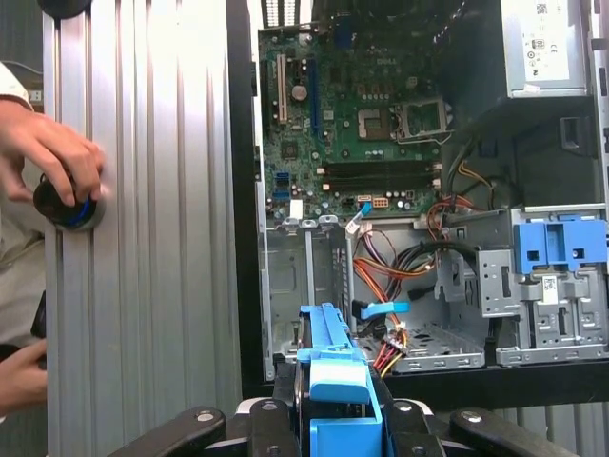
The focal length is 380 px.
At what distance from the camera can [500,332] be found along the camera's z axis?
0.360 metres

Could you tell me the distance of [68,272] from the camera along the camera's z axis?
47.8 cm

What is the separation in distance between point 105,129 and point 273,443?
1.682ft

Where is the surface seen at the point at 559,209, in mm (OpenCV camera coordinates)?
(231, -22, 339)

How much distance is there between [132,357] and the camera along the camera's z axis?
48.1 centimetres

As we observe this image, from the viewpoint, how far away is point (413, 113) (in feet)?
1.587

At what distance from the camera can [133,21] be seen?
1.644 ft

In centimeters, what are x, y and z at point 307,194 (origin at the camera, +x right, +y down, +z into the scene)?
(0.4, -4.9, 47.8)

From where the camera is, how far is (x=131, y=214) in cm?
48.8

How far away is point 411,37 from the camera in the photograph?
0.471 m

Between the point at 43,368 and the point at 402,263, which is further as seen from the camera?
the point at 43,368

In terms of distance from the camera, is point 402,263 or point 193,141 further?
point 193,141

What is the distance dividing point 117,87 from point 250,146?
0.293m

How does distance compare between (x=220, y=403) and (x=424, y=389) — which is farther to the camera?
(x=220, y=403)

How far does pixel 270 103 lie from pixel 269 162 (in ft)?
0.246

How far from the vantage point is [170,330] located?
48.6cm

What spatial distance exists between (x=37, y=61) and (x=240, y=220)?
4.805 ft

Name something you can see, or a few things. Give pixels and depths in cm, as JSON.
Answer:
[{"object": "ribbed table", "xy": [143, 286], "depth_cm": 48.6}, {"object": "open computer case", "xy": [243, 191], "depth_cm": 32.1}, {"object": "disk", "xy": [333, 367], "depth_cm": 12.2}, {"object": "black knob", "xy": [66, 204], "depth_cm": 42.5}]
